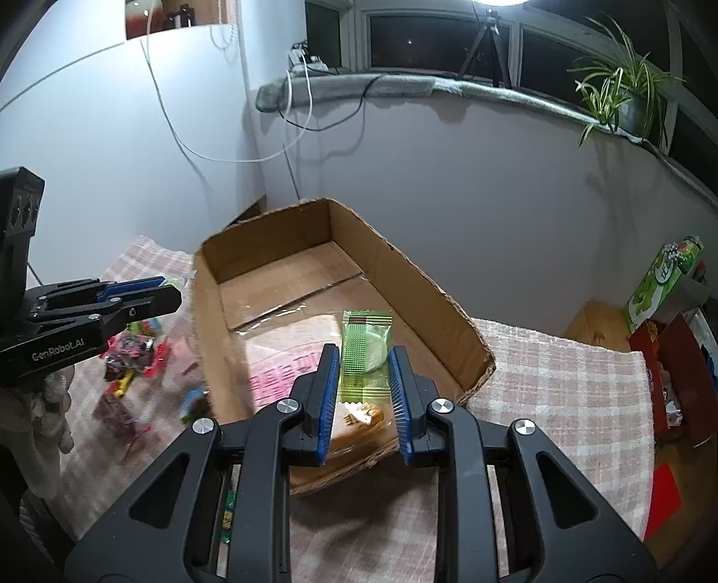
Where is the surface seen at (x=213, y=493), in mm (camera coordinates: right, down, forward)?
(-37, 53, 47)

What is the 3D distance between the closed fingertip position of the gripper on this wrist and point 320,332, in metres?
0.085

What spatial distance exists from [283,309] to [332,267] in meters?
0.075

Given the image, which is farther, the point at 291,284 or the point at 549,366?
the point at 291,284

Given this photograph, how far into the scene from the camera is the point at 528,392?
0.636ft

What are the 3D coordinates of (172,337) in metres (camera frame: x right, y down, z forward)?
(-0.206, 0.059, 0.247)

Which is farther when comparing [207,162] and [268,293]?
[207,162]

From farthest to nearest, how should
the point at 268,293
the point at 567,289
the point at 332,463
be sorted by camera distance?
the point at 567,289 → the point at 268,293 → the point at 332,463

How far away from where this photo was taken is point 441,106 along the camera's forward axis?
44.1 cm

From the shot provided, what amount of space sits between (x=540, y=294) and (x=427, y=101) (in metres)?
0.552

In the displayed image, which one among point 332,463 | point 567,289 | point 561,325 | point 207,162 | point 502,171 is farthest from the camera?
point 561,325

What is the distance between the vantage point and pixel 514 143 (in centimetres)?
42.8

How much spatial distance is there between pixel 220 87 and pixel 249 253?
0.484 meters

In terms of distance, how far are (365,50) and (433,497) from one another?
1453 millimetres

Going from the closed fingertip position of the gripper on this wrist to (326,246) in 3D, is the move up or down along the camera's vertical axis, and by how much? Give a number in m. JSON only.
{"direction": "up", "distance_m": 0.082}

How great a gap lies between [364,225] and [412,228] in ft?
1.360

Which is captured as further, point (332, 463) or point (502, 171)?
point (502, 171)

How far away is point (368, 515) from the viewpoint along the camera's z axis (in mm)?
139

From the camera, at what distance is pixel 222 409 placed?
5.58 inches

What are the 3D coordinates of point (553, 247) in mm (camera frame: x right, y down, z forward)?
(451, -84, 530)

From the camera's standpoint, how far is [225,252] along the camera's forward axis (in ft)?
0.933

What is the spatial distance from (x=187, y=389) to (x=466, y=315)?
0.808ft

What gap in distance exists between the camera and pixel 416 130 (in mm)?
493

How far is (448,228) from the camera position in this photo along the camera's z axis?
615 millimetres

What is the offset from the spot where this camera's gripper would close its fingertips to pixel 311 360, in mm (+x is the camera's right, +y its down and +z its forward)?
(-36, 17, 55)

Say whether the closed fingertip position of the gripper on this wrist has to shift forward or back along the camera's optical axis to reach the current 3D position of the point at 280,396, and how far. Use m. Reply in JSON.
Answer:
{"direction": "forward", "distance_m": 0.032}

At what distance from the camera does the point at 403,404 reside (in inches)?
3.18
